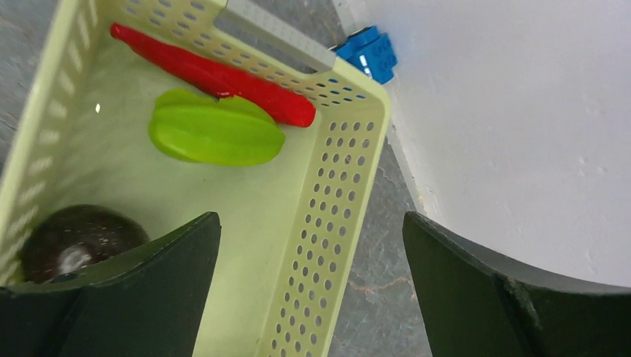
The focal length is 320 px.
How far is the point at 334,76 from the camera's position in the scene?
233 mm

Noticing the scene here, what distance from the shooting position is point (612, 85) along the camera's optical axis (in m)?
0.23

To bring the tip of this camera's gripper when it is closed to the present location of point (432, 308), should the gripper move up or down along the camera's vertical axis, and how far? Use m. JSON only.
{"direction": "down", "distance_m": 0.028}

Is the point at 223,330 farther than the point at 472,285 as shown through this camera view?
Yes

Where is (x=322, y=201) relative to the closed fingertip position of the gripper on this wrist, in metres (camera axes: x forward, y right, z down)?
(0.130, 0.009, 0.003)

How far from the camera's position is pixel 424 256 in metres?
0.12

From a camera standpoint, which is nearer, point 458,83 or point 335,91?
point 335,91

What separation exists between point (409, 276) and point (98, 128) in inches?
15.39

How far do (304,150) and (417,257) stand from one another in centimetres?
19.6

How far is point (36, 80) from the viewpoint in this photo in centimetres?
13.4

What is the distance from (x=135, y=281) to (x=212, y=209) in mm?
192

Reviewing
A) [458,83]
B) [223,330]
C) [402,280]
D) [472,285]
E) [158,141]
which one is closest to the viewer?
[472,285]

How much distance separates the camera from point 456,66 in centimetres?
30.0

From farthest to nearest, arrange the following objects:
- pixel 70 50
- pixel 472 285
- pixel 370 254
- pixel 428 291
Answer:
1. pixel 370 254
2. pixel 70 50
3. pixel 428 291
4. pixel 472 285

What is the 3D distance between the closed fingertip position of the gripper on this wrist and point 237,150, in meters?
0.10

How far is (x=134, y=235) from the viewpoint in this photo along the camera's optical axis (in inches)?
7.53

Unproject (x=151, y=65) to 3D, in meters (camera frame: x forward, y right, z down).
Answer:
(0.228, -0.116, -0.081)

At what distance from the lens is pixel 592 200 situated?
284 millimetres

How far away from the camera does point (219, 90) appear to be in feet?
0.79

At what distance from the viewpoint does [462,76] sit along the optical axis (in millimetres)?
302

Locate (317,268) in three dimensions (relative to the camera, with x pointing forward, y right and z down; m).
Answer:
(0.267, 0.003, 0.074)

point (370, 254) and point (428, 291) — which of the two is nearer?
point (428, 291)

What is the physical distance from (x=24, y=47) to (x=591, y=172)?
1.391 feet

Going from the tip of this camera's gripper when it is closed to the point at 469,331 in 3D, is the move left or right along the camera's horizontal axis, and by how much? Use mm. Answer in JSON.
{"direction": "right", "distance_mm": 43}

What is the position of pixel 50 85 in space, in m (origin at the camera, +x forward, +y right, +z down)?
(0.138, -0.114, -0.041)

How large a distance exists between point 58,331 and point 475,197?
405 mm

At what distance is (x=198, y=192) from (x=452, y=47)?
0.844 feet
